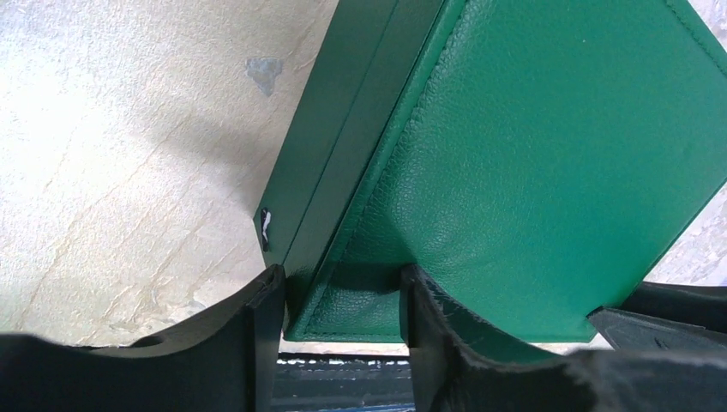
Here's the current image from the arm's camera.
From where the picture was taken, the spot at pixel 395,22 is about 5 in away.
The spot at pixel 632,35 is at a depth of 5 in.
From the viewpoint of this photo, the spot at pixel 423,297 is 4 in away.
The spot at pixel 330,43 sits 6 in from the camera.
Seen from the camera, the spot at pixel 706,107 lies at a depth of 7 in.
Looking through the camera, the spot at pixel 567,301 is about 8 in away.
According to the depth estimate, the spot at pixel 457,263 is 6 in from the camera.
